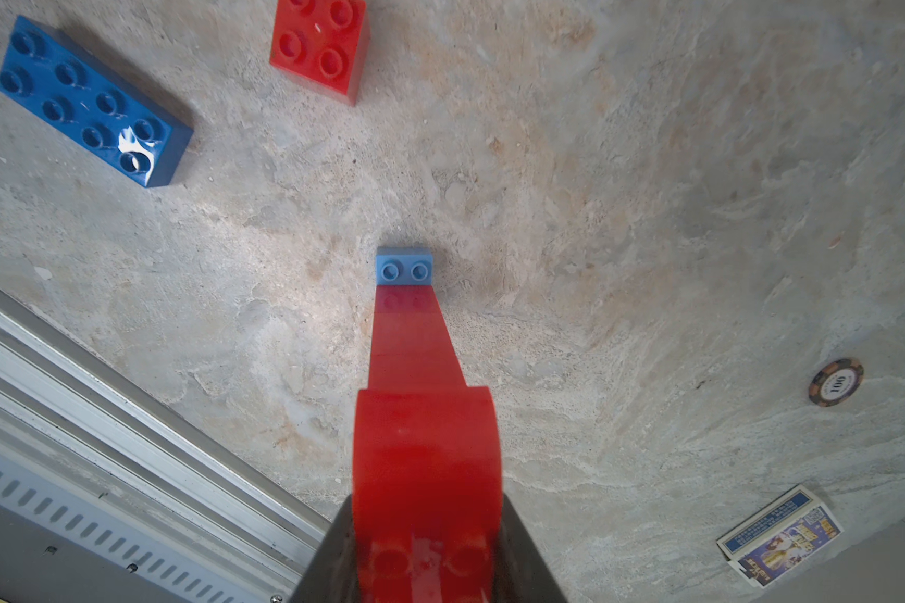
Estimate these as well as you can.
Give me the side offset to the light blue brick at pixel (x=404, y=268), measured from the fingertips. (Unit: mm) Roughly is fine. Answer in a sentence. It comes to 14 mm left.
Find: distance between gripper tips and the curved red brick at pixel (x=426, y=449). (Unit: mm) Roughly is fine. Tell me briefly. Close to 31 mm.
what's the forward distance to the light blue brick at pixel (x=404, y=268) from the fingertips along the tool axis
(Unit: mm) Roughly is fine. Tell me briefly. 121 mm along the approach axis.
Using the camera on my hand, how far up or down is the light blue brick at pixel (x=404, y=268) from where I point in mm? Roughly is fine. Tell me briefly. 18 mm up relative to the gripper axis.
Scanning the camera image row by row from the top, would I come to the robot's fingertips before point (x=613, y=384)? No.
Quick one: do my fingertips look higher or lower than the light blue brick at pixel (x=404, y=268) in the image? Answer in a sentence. The fingertips are lower in the image.
